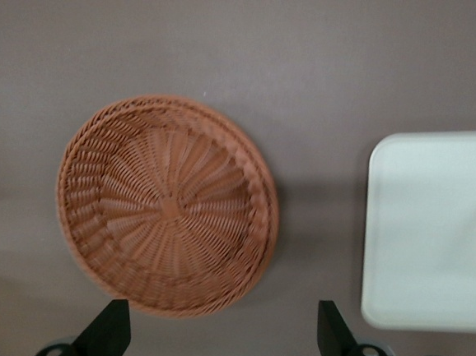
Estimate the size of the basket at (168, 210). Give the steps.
Real span ≈ 28.8 cm
Opposite edges: (167, 95), (167, 316)
Span in the image = 316 - 95 = 221 px
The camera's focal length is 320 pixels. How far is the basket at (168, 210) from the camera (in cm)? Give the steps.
Depth = focal length × real span / span in the image = 320 × 28.8 / 221 = 41.7 cm
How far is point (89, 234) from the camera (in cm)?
44.6
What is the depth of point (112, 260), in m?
0.46
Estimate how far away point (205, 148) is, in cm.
41.9
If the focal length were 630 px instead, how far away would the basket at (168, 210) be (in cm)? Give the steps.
Depth = focal length × real span / span in the image = 630 × 28.8 / 221 = 82.1 cm
